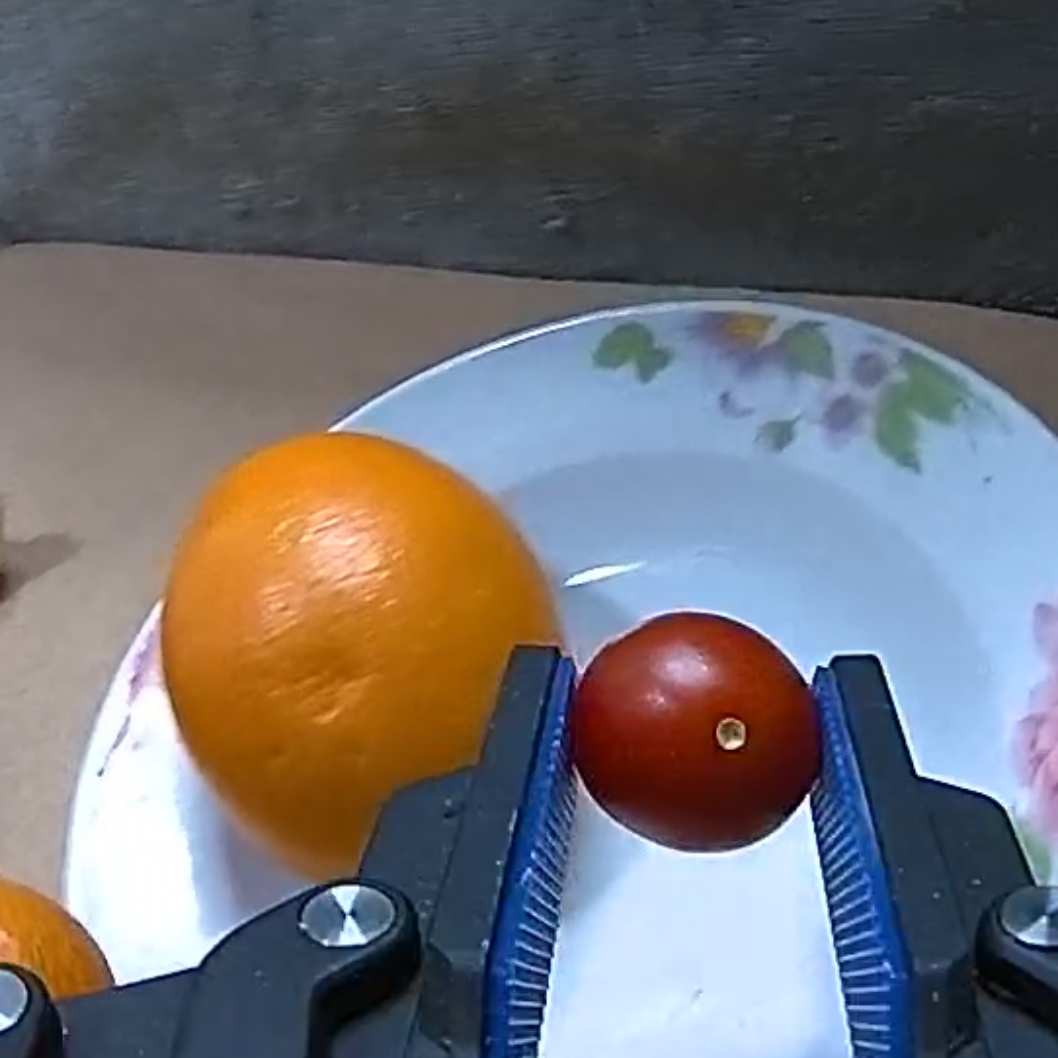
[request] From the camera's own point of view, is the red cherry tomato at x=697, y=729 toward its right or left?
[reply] right
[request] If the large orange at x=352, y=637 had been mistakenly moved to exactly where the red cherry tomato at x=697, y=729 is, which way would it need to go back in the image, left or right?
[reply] left
